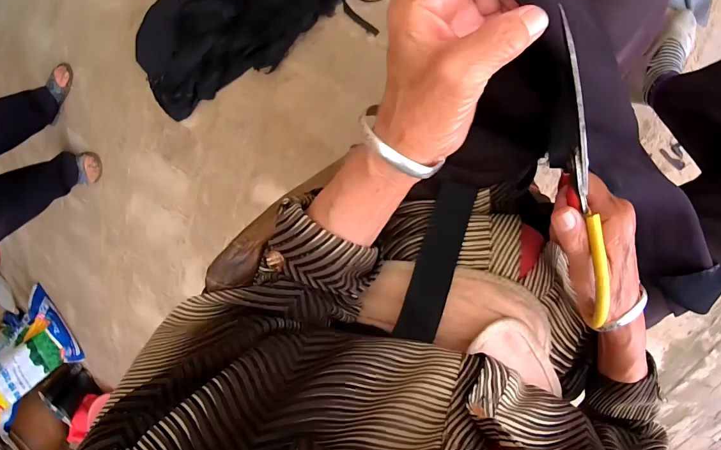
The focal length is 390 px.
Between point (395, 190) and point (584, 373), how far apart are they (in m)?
0.260

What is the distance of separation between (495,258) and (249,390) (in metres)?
0.214

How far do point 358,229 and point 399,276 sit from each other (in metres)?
0.084

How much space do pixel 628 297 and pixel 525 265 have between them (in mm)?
92

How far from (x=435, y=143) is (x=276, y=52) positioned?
60.6cm

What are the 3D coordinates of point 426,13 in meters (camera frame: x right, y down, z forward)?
(0.030, -0.100, 0.166)

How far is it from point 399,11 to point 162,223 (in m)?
1.066

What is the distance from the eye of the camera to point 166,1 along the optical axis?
692 mm

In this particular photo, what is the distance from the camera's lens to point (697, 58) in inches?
20.13

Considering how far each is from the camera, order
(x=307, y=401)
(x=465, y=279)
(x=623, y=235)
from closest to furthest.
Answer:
(x=307, y=401), (x=623, y=235), (x=465, y=279)

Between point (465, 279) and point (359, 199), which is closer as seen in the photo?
point (359, 199)

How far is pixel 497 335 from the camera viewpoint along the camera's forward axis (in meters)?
0.281

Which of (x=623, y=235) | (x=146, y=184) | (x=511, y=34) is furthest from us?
(x=146, y=184)

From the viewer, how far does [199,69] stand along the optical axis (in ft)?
2.401

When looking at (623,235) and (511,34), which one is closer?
(511,34)

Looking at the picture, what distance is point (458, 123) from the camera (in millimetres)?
189

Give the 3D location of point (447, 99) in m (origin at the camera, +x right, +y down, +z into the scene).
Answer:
(0.040, -0.058, 0.172)

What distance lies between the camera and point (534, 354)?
299mm

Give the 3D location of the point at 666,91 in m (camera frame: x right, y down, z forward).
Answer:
(0.486, -0.202, 0.461)

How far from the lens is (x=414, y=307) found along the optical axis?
0.299m

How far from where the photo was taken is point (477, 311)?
29.5cm

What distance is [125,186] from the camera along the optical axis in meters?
1.012
